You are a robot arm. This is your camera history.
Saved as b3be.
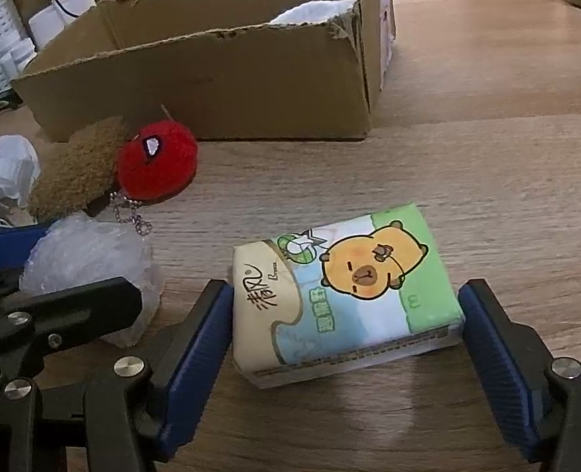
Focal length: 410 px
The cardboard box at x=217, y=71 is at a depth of 18.0 cm.
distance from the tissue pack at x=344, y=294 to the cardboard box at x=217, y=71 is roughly 12.4 cm
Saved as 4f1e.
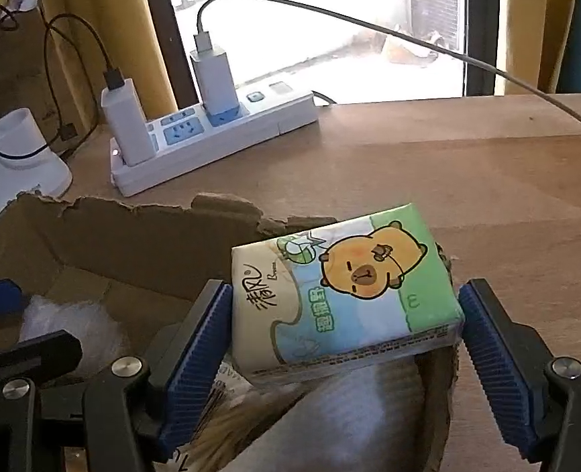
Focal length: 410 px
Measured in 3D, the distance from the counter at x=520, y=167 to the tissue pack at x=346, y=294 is 22.1 cm.
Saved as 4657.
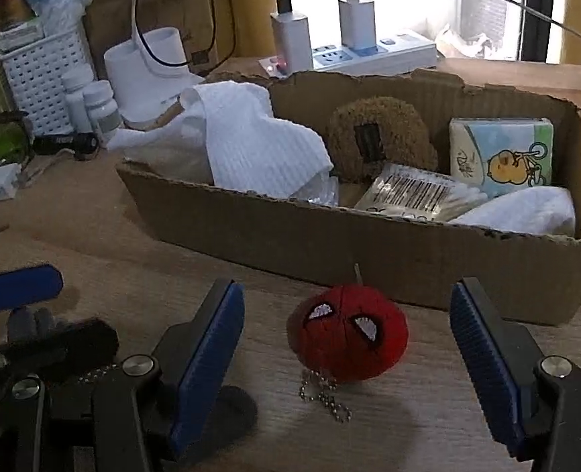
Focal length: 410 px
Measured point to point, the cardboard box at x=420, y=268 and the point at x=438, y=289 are 1.8 cm apart.
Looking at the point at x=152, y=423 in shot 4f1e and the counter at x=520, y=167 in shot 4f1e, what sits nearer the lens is the point at x=152, y=423 in shot 4f1e.
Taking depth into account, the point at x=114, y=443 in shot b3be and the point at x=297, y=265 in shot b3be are 7.6 cm apart.
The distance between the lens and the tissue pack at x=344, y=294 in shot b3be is 11.4 cm.
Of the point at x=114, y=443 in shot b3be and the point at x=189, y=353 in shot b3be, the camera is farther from the point at x=189, y=353 in shot b3be.
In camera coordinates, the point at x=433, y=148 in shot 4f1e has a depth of 30.1 cm.
